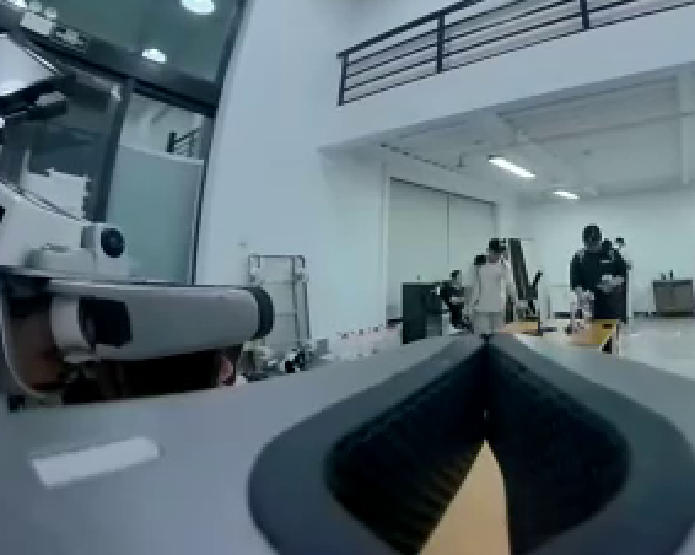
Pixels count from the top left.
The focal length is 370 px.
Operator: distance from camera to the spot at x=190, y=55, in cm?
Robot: In this image, the depth of the spot at x=190, y=55 is roughly 328.3 centimetres.
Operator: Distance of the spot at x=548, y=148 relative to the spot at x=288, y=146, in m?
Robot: From the spot at x=288, y=146 to the spot at x=548, y=148 it is 2.698 metres.
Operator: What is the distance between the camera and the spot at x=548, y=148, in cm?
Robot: The depth of the spot at x=548, y=148 is 331.1 centimetres.
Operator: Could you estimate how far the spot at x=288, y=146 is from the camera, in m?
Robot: In camera coordinates, the spot at x=288, y=146 has a depth of 3.645 metres.
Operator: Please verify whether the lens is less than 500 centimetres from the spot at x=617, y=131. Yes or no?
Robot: yes
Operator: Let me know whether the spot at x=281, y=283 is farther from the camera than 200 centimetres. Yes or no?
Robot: yes
